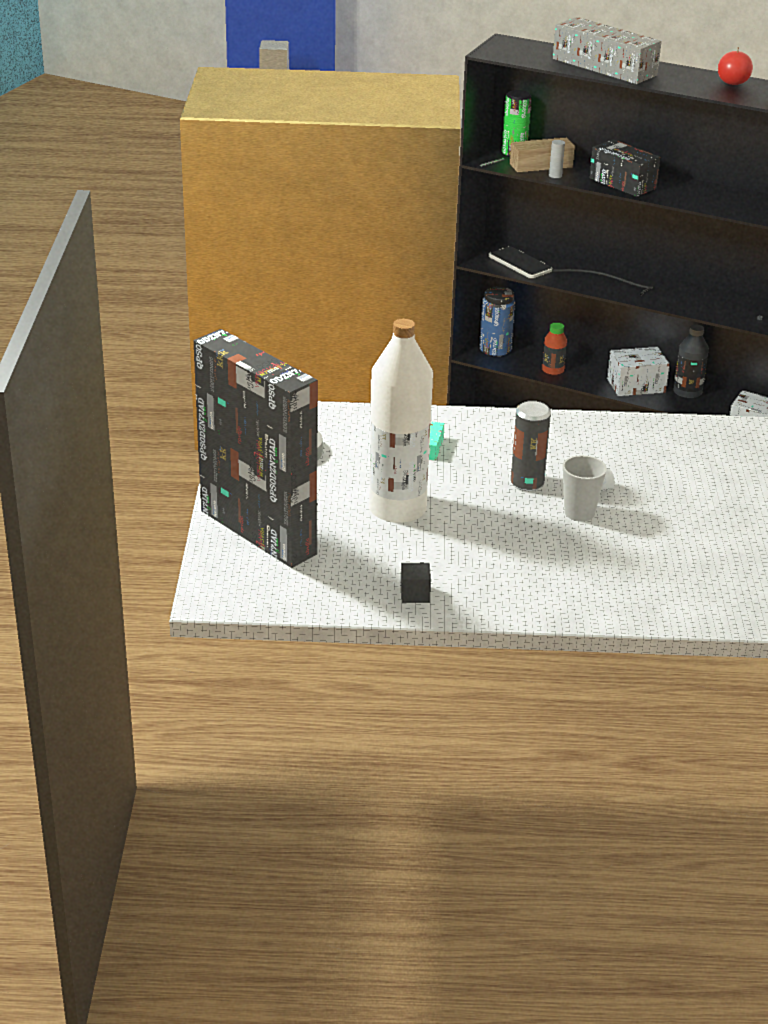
Input: The can at pixel (530, 445) from the bottle at pixel (400, 428), distance? (in meters)
Output: Roughly 0.23 metres.
Input: Find the depth of the box at pixel (257, 446). (in meters)
Output: That's 2.35 metres.
Input: I'm trying to figure out if pixel (584, 29) or the block at pixel (415, 583) is closer to the camera. Which?
Output: The block at pixel (415, 583) is closer.
Input: What's the camera depth reading for the can at pixel (530, 445)? (in meters)
Output: It's 2.54 metres away.
Input: What is the depth value of pixel (397, 474)? (in meters)
Output: That's 2.46 metres.
Input: Say the depth of the bottle at pixel (400, 428). (in meters)
Output: Maybe 2.42 metres.
